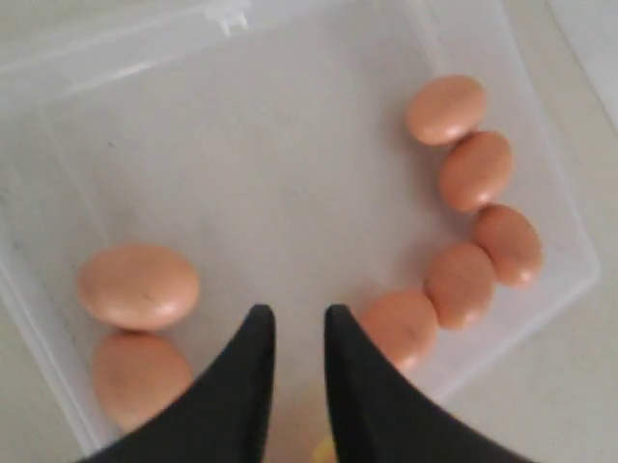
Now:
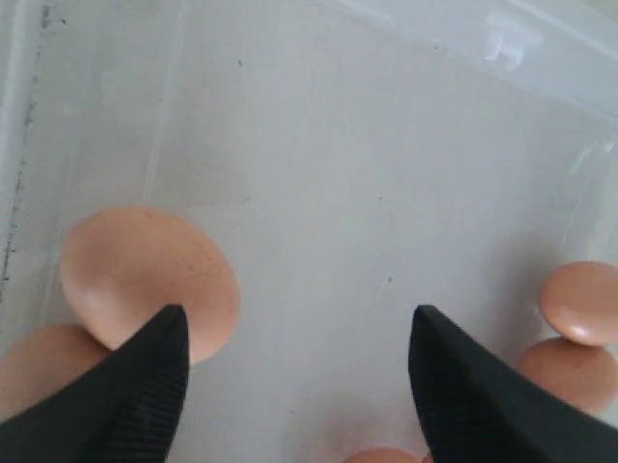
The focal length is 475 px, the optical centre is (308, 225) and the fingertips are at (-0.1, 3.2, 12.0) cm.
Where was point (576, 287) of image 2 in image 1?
[425, 107]
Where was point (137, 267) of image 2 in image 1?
[117, 279]
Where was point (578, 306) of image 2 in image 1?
[435, 118]
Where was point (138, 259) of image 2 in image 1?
[115, 275]
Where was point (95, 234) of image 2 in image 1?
[85, 275]
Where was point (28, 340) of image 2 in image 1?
[96, 352]
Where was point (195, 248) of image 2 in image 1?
[144, 252]
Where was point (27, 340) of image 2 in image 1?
[96, 352]
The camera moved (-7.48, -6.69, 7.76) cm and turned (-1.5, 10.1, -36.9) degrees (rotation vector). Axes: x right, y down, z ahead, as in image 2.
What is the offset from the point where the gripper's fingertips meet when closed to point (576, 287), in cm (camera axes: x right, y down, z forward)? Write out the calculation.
Match in image 1: (425, 107)
Lens distortion: small
Corrected for the turn = (425, 107) rotated by (1.5, -10.1, 36.9) degrees = (394, 165)
Shift in x = 394 - 576 = -182 px
Pixels from centre = 394 - 308 = 86 px
Depth = (focal length * move right - pixels from centre * move ahead) / shift = (475 * (-7.48) - 86 * 7.76) / (-182) = (-3553 - 667.36) / (-182) = -4220.36 / (-182) = 23.2 cm
Right of the camera: about 12.9 cm
Down from the camera: about 2.9 cm
From the fingertips = (right, down, depth) - fingertips = (12.9, 2.9, 23.2) - (-0.1, 3.2, 12.0) = (13.0, -0.3, 11.2) cm
Between the fingers? no
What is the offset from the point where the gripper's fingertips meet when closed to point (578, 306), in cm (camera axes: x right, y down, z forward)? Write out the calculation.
Match in image 1: (435, 118)
Lens distortion: small
Corrected for the turn = (435, 118) rotated by (1.5, -10.1, 36.9) degrees = (395, 179)
Shift in x = 395 - 578 = -183 px
Pixels from centre = 395 - 308 = 87 px
Depth = (focal length * move right - pixels from centre * move ahead) / shift = (475 * (-7.48) - 87 * 7.76) / (-183) = (-3553 - 675.12) / (-183) = -4228.12 / (-183) = 23.1 cm
Right of the camera: about 12.9 cm
Down from the camera: about 3.8 cm
From the fingertips = (right, down, depth) - fingertips = (12.9, 3.8, 23.1) - (-0.1, 3.2, 12.0) = (13.0, 0.6, 11.1) cm
Between the fingers? no
